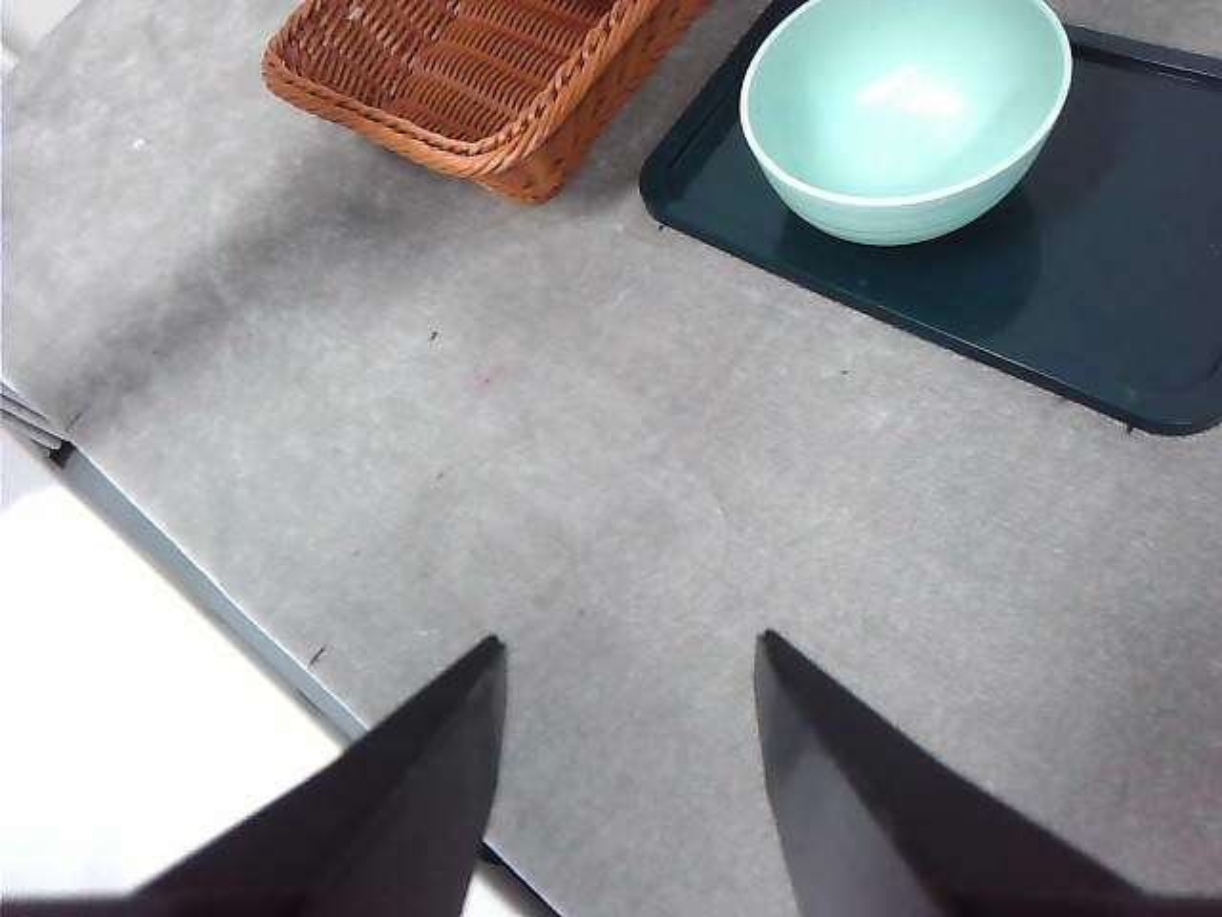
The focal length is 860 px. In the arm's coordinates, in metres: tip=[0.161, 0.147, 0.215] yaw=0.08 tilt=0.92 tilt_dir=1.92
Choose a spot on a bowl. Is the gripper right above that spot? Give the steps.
Bowl: pixel (902, 113)
Spot straight below the gripper: (818, 816)
Offset right in the picture ≈ 0.068 m
Offset up in the picture ≈ 0.283 m
Picture right, in the arm's axes = (cos(yaw), sin(yaw)) = (cos(0.08), sin(0.08)) = (0.997, 0.080)
Picture up, in the arm's axes = (-sin(yaw), cos(yaw)) = (-0.080, 0.997)
Move = offset right × picture right + offset up × picture up = 0.068 × (0.997, 0.080) + 0.283 × (-0.080, 0.997) = (0.045, 0.288) m
Goal = tip + move = (0.161, 0.147) + (0.045, 0.288) = (0.206, 0.435) m
Distance to move = √(0.045² + 0.288²) = 0.291 m
Lined up (within 0.02 m)? 0.291 ≥ 0.02, so no
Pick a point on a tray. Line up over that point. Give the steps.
Tray: pixel (1070, 287)
Spot straight below the gripper: (818, 816)
Offset right in the picture ≈ 0.116 m
Offset up in the picture ≈ 0.186 m
Picture right, in the arm's axes = (cos(yaw), sin(yaw)) = (cos(0.08), sin(0.08)) = (0.997, 0.080)
Picture up, in the arm's axes = (-sin(yaw), cos(yaw)) = (-0.080, 0.997)
Move = offset right × picture right + offset up × picture up = 0.116 × (0.997, 0.080) + 0.186 × (-0.080, 0.997) = (0.101, 0.195) m
Goal = tip + move = (0.161, 0.147) + (0.101, 0.195) = (0.262, 0.342) m
Distance to move = √(0.101² + 0.195²) = 0.220 m
Lined up before the move (within 0.02 m)? 0.220 ≥ 0.02, so no
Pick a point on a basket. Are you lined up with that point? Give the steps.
Basket: pixel (480, 79)
Spot straight below the gripper: (818, 816)
Offset right in the picture ≈ -0.142 m
Offset up in the picture ≈ 0.379 m
Picture right, in the arm's axes = (cos(yaw), sin(yaw)) = (cos(0.08), sin(0.08)) = (0.997, 0.080)
Picture up, in the arm's axes = (-sin(yaw), cos(yaw)) = (-0.080, 0.997)
Move = offset right × picture right + offset up × picture up = -0.142 × (0.997, 0.080) + 0.379 × (-0.080, 0.997) = (-0.172, 0.367) m
Goal = tip + move = (0.161, 0.147) + (-0.172, 0.367) = (-0.011, 0.514) m
Distance to move = √((-0.172)² + 0.367²) = 0.405 m
Lined up (within 0.02 m)? 0.405 ≥ 0.02, so no
